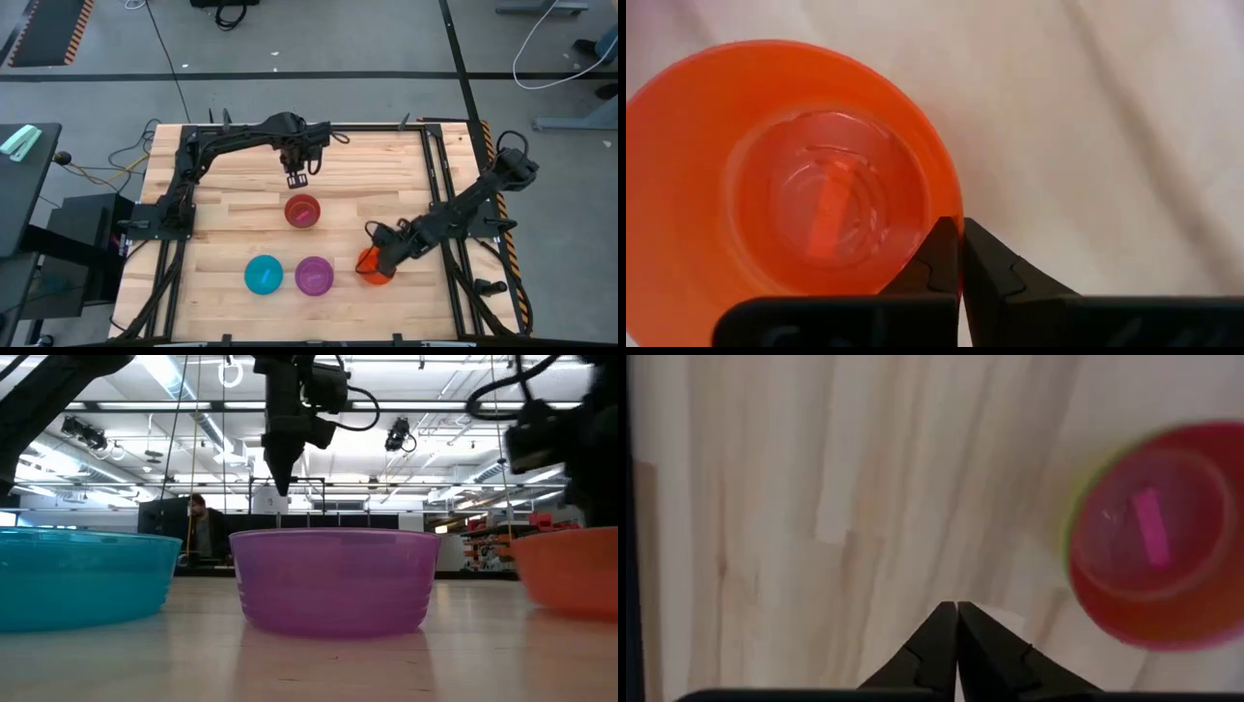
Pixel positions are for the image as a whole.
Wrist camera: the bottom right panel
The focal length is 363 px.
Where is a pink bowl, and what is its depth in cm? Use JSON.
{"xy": [1156, 533], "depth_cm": 22.8}
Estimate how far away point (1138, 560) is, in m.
0.235
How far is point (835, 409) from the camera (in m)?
0.226
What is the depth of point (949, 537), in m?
0.243
